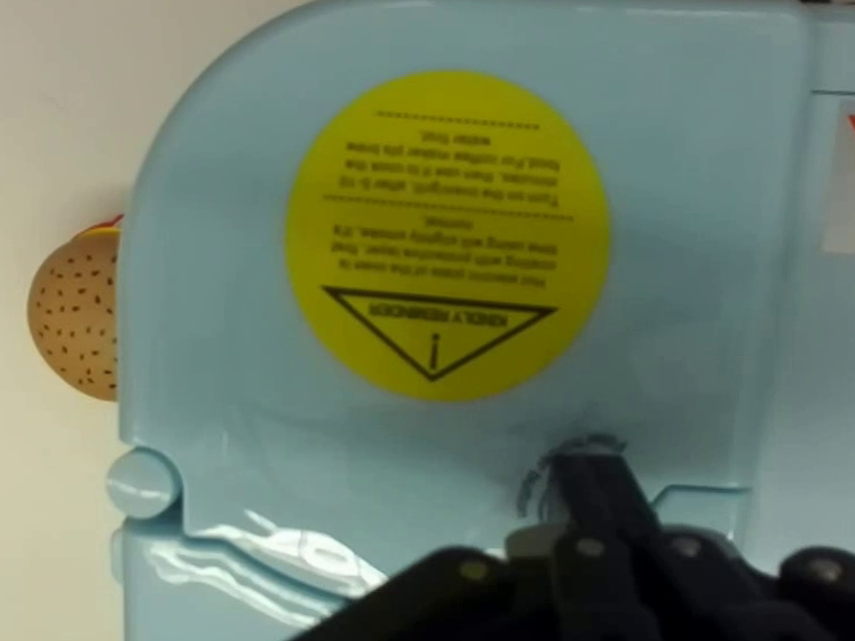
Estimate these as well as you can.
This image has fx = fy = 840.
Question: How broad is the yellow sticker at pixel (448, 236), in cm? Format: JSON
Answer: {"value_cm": 6.5}

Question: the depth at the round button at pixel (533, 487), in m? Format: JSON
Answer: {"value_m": 0.177}

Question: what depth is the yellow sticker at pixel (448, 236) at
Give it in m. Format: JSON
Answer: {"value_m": 0.166}

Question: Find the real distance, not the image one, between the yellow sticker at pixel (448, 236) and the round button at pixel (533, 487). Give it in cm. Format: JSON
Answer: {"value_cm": 5.5}

